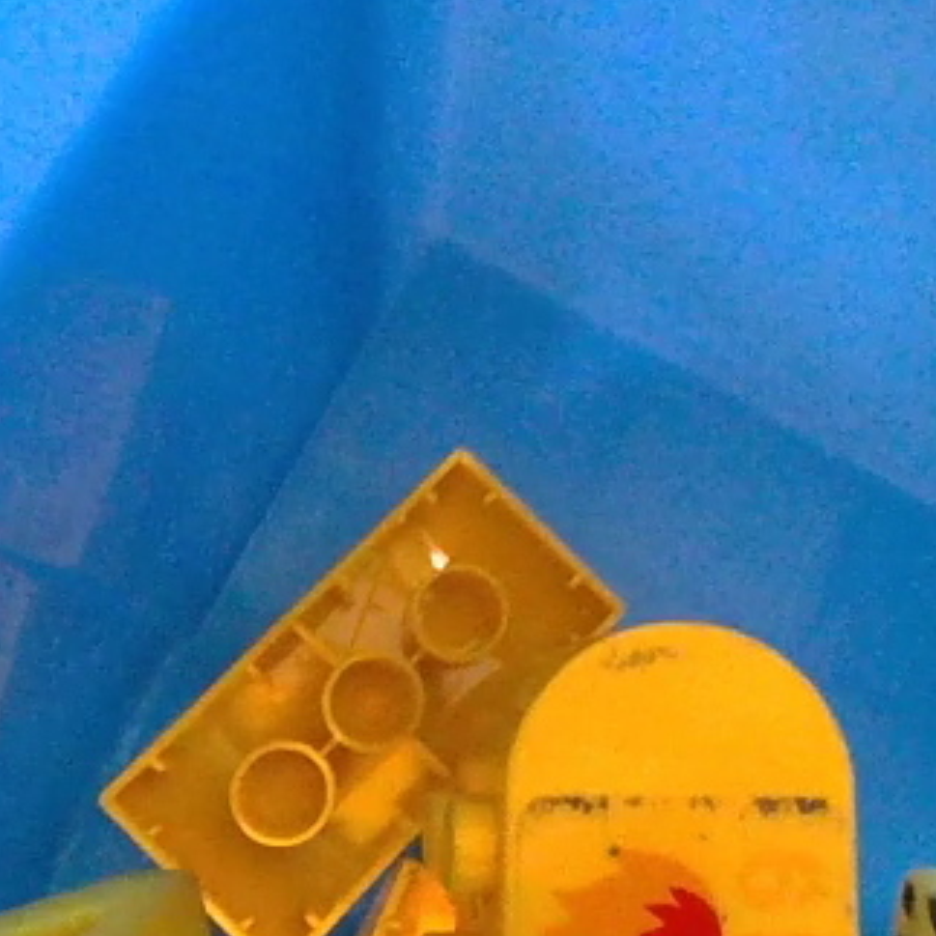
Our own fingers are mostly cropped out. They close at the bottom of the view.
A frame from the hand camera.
whats the distance to the upturned yellow-orange brick at (360, 702) from the gripper fingers
Answer: 6 centimeters.
